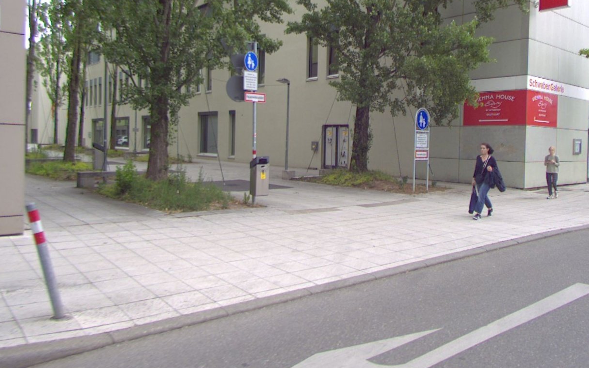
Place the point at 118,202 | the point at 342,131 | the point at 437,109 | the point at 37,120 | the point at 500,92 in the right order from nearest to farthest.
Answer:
the point at 118,202 → the point at 437,109 → the point at 500,92 → the point at 342,131 → the point at 37,120

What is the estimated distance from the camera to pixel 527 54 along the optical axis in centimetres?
1689

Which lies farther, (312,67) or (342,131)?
(312,67)

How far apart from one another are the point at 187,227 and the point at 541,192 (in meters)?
12.3

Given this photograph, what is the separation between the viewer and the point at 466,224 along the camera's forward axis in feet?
30.2

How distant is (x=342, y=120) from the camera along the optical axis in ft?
76.1

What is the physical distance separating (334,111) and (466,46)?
35.7 ft

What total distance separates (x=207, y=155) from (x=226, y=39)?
23.7m

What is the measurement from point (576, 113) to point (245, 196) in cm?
1453

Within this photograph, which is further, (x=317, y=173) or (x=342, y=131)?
(x=342, y=131)

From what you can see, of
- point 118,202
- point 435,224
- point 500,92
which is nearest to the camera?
point 435,224

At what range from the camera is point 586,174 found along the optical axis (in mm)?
19296

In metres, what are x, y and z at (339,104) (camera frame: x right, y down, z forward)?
(2.23, -3.77, 23.27)

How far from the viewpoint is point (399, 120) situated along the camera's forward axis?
20460 millimetres

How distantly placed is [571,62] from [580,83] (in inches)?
46.0

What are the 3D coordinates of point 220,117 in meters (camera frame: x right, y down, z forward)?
(-4.92, -4.34, 32.14)

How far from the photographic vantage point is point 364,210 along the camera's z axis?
1090 cm

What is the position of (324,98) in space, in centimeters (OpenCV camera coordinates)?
(156, -419, 2410)

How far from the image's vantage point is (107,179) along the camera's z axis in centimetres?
1345

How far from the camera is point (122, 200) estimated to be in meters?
11.2

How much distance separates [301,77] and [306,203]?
15.0m

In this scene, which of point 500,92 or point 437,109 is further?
point 500,92

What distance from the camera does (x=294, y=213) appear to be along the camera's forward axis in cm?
1027
